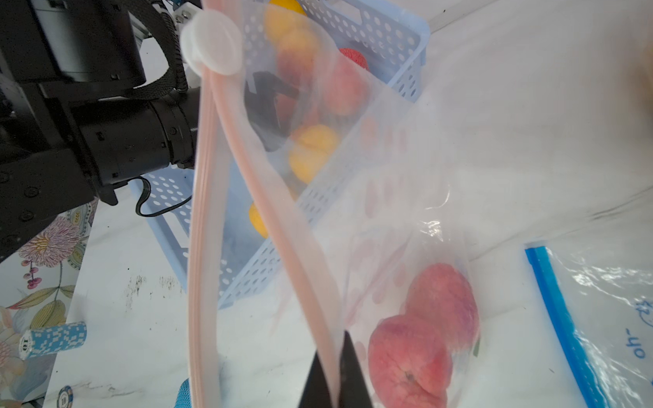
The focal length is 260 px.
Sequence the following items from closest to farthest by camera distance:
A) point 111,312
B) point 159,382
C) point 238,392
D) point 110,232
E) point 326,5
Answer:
point 326,5 < point 238,392 < point 159,382 < point 111,312 < point 110,232

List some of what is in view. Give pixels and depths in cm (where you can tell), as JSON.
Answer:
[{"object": "blue-zip bag", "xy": [635, 319], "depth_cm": 20.1}, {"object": "bagged peach", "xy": [413, 363]}, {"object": "white slider", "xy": [210, 43]}]

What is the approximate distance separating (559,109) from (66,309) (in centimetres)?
86.5

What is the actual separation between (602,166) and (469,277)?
0.15 m

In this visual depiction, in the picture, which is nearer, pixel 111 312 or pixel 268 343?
pixel 268 343

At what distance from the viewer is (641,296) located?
0.20m

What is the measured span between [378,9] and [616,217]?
0.897ft

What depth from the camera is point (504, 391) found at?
8.92 inches

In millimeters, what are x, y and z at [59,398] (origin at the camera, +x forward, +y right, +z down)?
(466, -457, 313)

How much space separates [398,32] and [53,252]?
710 millimetres

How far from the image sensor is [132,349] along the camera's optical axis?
0.42 metres

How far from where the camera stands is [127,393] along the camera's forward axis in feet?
1.33

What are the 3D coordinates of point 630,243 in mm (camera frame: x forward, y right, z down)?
(208, 251, 31)

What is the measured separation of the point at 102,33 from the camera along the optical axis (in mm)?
151

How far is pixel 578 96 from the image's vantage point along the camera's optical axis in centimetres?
23.8

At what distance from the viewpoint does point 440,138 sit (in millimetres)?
281

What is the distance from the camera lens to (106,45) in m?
0.15

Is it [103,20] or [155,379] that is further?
[155,379]
